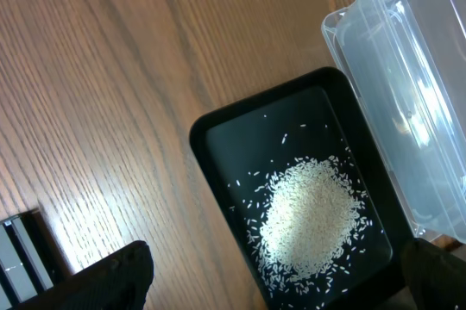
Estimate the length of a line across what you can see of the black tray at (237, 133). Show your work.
Actual span ≈ 18.9 cm
Opposite edges: (233, 233), (385, 170)
Span in pixels = √((385 - 233)² + (233 - 170)²) = 165 px
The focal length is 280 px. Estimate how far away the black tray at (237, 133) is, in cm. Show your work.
Distance from the camera = focal length × actual span / span in pixels = 280 × 18.9 / 165 = 32.1 cm
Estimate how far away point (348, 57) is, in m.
0.345
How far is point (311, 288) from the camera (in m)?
0.330
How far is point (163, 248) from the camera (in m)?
0.289
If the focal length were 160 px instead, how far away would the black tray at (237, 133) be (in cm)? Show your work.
Distance from the camera = focal length × actual span / span in pixels = 160 × 18.9 / 165 = 18.3 cm
